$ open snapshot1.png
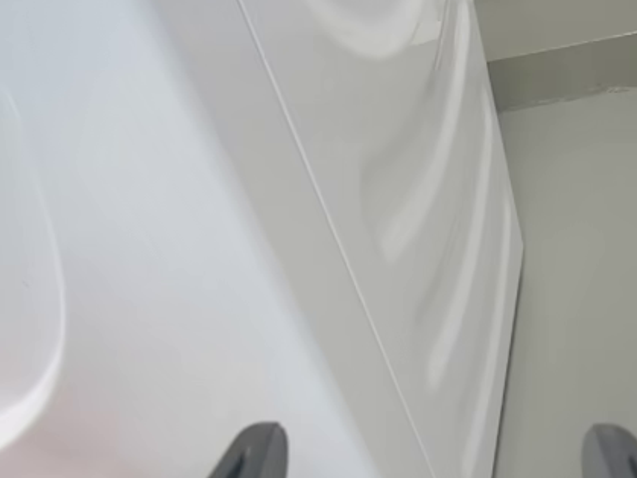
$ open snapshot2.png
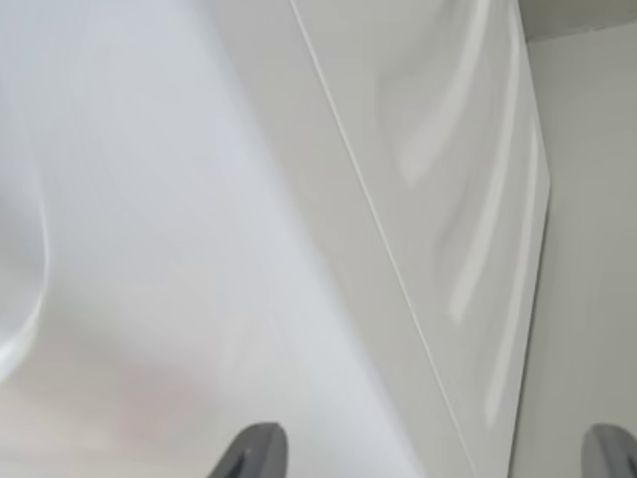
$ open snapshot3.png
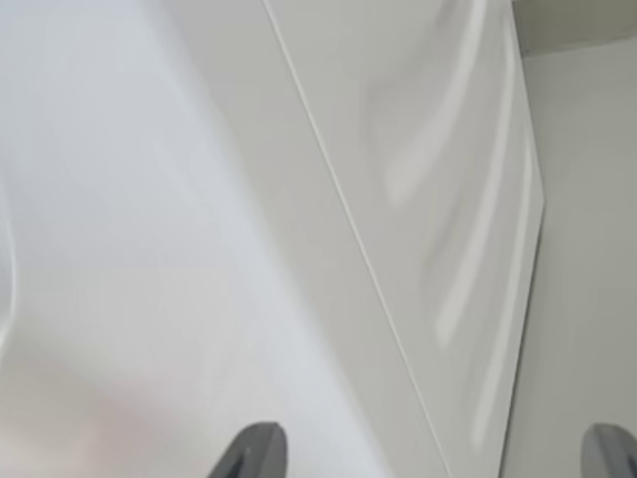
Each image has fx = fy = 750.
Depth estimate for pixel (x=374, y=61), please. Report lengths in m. roughly 0.314 metres
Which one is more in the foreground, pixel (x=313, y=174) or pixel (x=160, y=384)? pixel (x=313, y=174)
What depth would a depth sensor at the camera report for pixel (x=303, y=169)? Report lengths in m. roughly 0.258 metres
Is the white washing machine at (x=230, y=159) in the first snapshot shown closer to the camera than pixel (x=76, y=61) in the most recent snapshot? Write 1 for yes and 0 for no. 0
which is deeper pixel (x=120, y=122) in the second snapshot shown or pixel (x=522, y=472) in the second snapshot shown pixel (x=522, y=472) in the second snapshot shown
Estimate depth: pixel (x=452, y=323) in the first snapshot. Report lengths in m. roughly 0.462 metres
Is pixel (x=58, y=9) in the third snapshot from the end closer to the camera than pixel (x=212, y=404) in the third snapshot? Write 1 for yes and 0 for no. 1
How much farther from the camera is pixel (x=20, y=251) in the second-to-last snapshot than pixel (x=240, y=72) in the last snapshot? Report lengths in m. 0.094 metres
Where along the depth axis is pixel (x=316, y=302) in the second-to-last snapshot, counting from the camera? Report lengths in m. roughly 0.274 metres
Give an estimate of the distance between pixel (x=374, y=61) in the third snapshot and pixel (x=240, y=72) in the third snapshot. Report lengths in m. roughly 0.100 metres
